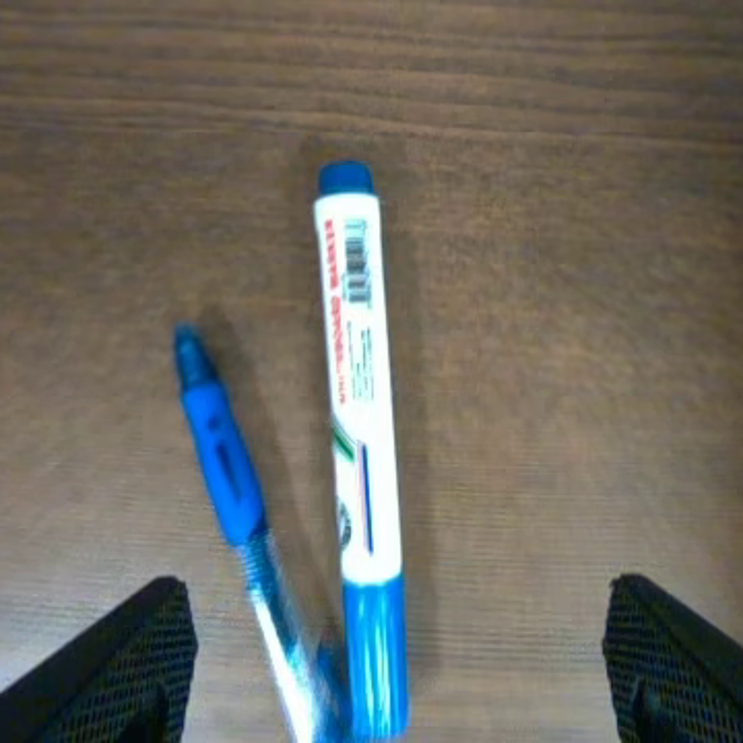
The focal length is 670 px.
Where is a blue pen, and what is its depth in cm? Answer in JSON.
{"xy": [304, 669], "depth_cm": 17.1}
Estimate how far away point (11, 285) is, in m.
0.184
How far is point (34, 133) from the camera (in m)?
0.183
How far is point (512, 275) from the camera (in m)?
0.173
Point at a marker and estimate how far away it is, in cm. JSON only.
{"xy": [345, 205], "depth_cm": 16.1}
